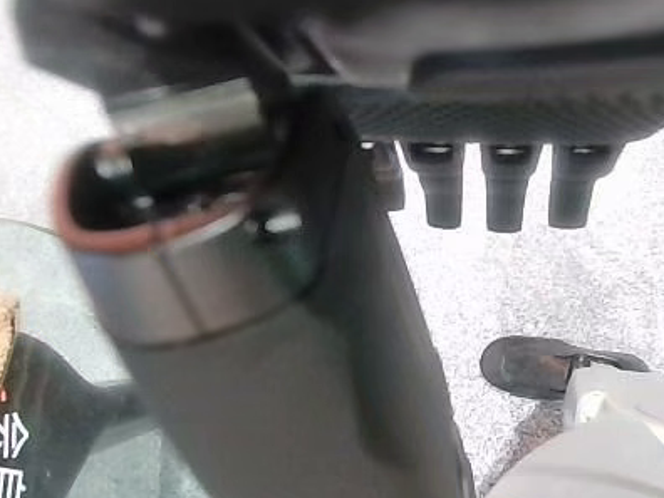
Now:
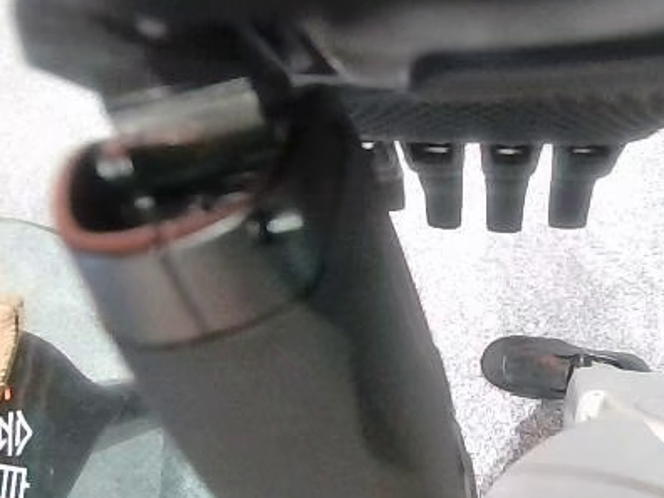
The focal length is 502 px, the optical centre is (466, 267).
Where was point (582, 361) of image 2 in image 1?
[581, 361]
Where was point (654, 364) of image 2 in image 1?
[654, 364]
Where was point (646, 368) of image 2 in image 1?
[645, 368]
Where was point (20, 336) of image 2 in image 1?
[17, 337]
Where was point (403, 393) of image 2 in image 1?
[398, 400]
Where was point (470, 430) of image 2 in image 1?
[469, 430]
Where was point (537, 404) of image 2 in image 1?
[536, 405]
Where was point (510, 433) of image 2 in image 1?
[509, 433]
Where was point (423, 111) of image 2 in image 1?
on the gripper
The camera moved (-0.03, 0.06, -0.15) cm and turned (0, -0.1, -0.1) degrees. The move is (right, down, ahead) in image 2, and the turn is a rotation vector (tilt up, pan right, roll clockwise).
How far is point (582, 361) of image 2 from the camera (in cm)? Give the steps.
Match in image 1: (581, 361)
Lens distortion: small
Corrected for the turn = (581, 361) rotated by (0, 0.1, 0.1) degrees = (582, 361)
Shift in x = 582 - 582 = 0 px, too small to triangulate
Estimated depth ≈ 54.5 cm
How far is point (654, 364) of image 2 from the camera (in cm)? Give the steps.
Match in image 1: (654, 364)
Lens distortion: small
Corrected for the turn = (654, 364) rotated by (0, 0.1, 0.1) degrees = (655, 364)
Shift in x = 655 - 654 = 1 px, too small to triangulate
Estimated depth ≈ 57.0 cm
